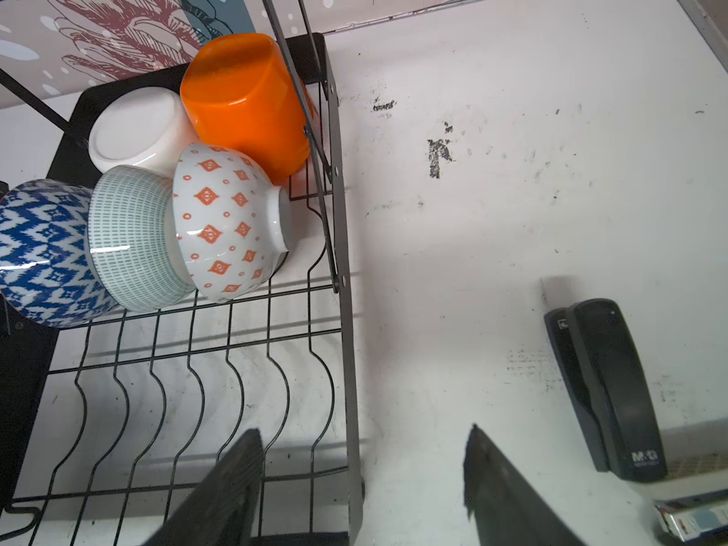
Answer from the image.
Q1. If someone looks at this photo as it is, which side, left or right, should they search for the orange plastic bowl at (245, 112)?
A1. left

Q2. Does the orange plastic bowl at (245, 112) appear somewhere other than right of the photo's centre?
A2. yes

